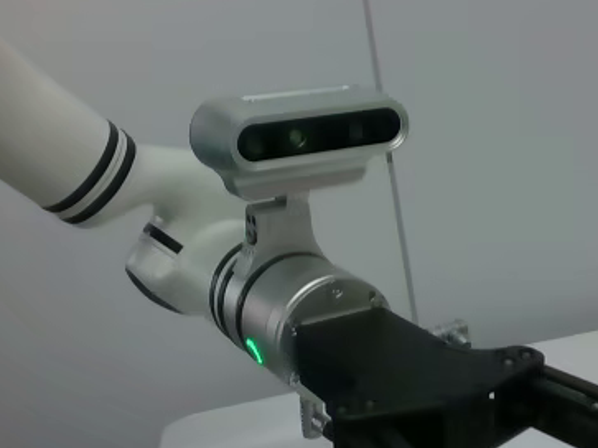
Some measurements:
d(the spot at pixel (358, 71), the spot at pixel (580, 185)) (cm) ... 22
the spot at pixel (55, 424) to the spot at pixel (12, 155) dist (cm) ... 41
camera depth of the spot at pixel (580, 185) (cm) ... 84
the spot at pixel (508, 374)–the spot at pixel (379, 341) distance (cm) ... 6
closest to lens, the spot at pixel (122, 20) or the spot at pixel (508, 374) ... spot at pixel (508, 374)
distance from camera to the spot at pixel (12, 155) (cm) ... 51
